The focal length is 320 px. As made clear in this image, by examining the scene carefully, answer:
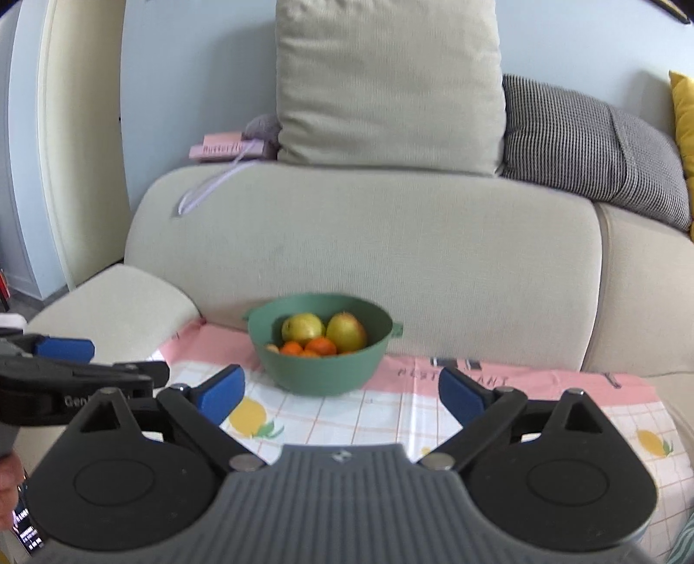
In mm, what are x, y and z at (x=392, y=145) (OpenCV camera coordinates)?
(77, -242, 504)

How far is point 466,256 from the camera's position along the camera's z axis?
1.500 ft

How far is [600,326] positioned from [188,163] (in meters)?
0.957

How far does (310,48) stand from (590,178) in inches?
21.98

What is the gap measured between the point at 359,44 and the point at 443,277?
1.410ft

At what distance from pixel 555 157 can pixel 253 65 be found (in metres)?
0.649

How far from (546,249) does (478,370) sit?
215 mm

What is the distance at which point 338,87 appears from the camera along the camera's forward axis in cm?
49.3

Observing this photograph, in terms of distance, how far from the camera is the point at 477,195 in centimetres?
46.5

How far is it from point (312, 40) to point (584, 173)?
54.7 cm

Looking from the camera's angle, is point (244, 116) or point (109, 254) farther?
point (109, 254)

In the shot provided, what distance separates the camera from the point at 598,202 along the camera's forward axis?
0.454 m

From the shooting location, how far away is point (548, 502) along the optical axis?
0.040m

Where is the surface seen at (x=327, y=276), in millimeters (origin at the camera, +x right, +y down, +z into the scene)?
(-30, -21, 498)

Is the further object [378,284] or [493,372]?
[378,284]

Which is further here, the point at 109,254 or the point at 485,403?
the point at 109,254

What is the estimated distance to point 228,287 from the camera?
21.20 inches

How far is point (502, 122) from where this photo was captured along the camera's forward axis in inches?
19.31

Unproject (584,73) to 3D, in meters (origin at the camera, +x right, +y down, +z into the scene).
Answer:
(0.529, -0.481, 0.455)

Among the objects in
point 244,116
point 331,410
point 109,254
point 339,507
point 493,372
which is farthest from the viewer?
point 109,254

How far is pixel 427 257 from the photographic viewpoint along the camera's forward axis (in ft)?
1.536

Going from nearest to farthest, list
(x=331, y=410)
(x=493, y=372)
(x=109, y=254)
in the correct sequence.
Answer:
(x=331, y=410) < (x=493, y=372) < (x=109, y=254)

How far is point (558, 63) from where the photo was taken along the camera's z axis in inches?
18.31
